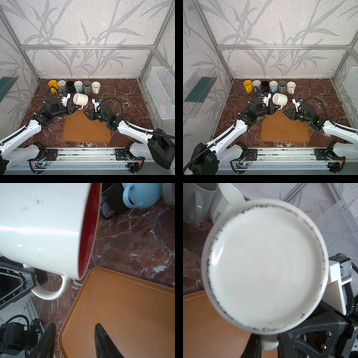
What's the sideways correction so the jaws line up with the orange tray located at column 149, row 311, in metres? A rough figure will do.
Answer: I'd say 0.15m to the right.
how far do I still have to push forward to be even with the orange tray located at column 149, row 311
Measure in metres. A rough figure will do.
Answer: 0.07m forward.
